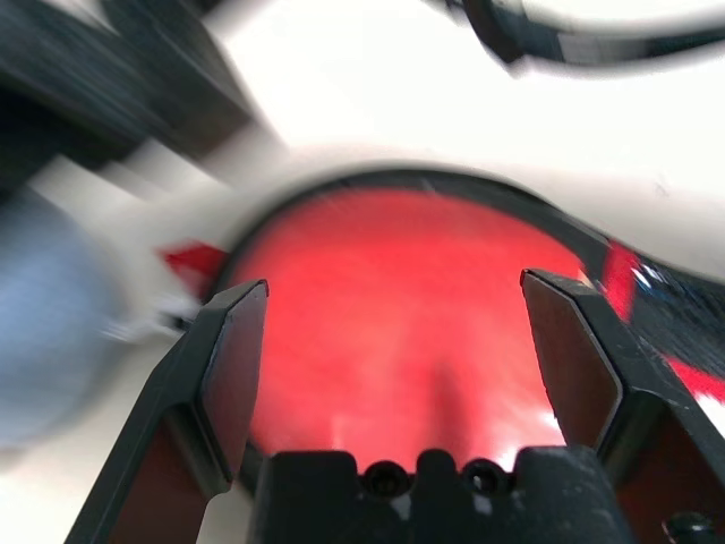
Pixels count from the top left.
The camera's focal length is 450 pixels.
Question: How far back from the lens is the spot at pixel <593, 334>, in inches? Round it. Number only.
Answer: 3

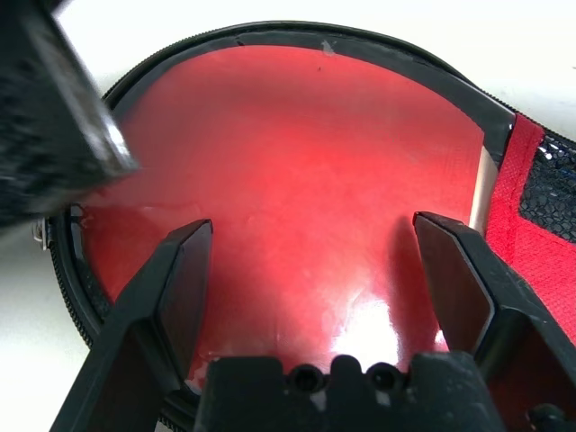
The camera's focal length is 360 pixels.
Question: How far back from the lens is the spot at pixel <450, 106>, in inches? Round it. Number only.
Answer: 6

